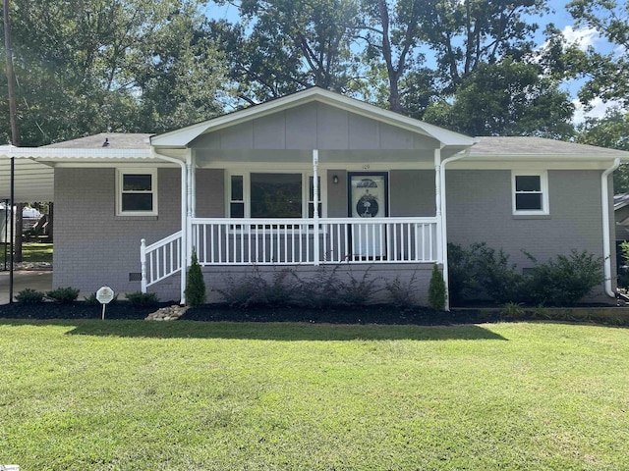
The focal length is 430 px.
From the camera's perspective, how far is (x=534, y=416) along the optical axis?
11.2ft

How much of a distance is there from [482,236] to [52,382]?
342 inches

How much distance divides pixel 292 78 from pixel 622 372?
2418 centimetres

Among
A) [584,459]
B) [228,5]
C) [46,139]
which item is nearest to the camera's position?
[584,459]

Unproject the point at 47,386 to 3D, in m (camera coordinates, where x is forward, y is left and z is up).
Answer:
(3.97, 2.49, -1.41)

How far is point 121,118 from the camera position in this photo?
17812 mm

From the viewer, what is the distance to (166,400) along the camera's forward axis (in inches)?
144

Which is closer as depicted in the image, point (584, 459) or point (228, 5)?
point (584, 459)

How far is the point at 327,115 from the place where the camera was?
26.0ft

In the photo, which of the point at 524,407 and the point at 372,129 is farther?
the point at 372,129

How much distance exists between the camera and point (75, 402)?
3.61 meters

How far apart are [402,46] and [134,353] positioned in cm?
2567

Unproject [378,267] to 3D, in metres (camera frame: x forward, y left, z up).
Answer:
(8.10, -1.22, -0.61)

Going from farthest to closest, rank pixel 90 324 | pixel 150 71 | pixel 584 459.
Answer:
1. pixel 150 71
2. pixel 90 324
3. pixel 584 459

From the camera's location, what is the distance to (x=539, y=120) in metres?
20.8

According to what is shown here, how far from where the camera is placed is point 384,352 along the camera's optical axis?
5.26 m

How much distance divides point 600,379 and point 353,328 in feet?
10.4

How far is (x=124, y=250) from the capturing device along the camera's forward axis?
9.38 metres

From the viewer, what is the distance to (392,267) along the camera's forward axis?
811cm

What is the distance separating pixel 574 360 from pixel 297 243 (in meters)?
5.72

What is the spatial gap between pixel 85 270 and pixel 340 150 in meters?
6.08

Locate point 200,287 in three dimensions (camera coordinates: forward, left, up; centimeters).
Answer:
(771, 207, -93)
